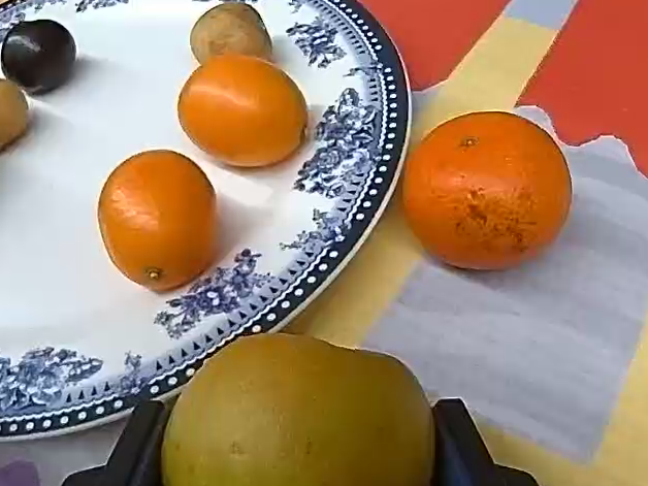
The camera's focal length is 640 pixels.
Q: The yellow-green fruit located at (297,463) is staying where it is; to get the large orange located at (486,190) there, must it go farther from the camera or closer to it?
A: Closer.
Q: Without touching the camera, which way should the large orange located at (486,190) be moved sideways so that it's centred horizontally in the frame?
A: Left.
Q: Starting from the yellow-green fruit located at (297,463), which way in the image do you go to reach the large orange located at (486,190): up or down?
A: Up.
